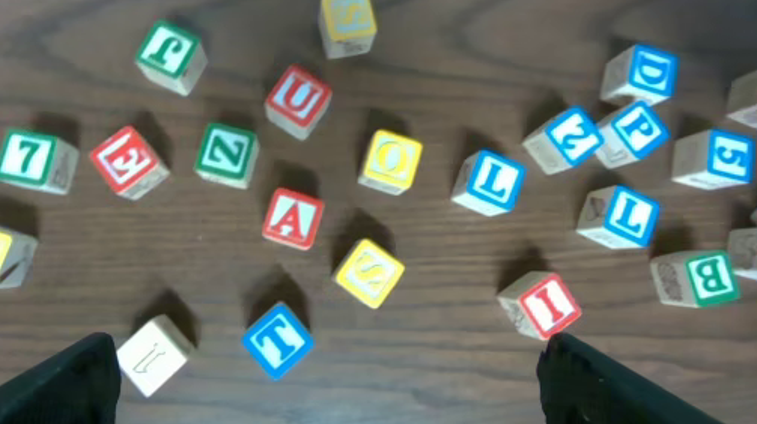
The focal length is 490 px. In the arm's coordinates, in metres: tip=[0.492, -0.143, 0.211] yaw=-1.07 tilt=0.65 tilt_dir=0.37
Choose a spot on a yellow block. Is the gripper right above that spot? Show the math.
Yellow block: pixel (370, 271)
Where the gripper would land: (290, 311)
Error right in the image: about 0.046 m
Error up in the image: about 0.023 m
Image right, in the arm's axes = (cos(yaw), sin(yaw)) = (cos(-1.07), sin(-1.07)) = (0.480, -0.877)
Image up, in the arm's axes = (-sin(yaw), cos(yaw)) = (0.877, 0.480)
Move = error right * image right + error up * image up = 0.046 * (0.480, -0.877) + 0.023 * (0.877, 0.480) = (0.042, -0.029) m
Goal = tip + move = (0.492, -0.143) + (0.042, -0.029) = (0.534, -0.172) m
Length of the move = sqrt(0.042^2 + (-0.029)^2) = 0.051 m
Lined up (within 0.02 m)? 0.051 >= 0.02, so no
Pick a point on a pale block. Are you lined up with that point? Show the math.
Pale block: pixel (157, 349)
Where the gripper would land: (290, 311)
Error right in the image: about -0.073 m
Error up in the image: about -0.021 m
Image right, in the arm's axes = (cos(yaw), sin(yaw)) = (cos(-1.07), sin(-1.07)) = (0.480, -0.877)
Image up, in the arm's axes = (-sin(yaw), cos(yaw)) = (0.877, 0.480)
Move = error right * image right + error up * image up = -0.073 * (0.480, -0.877) + (-0.021) * (0.877, 0.480) = (-0.053, 0.054) m
Goal = tip + move = (0.492, -0.143) + (-0.053, 0.054) = (0.439, -0.089) m
Length of the move = sqrt((-0.053)^2 + 0.054^2) = 0.076 m
Lined up (within 0.02 m)? 0.076 >= 0.02, so no
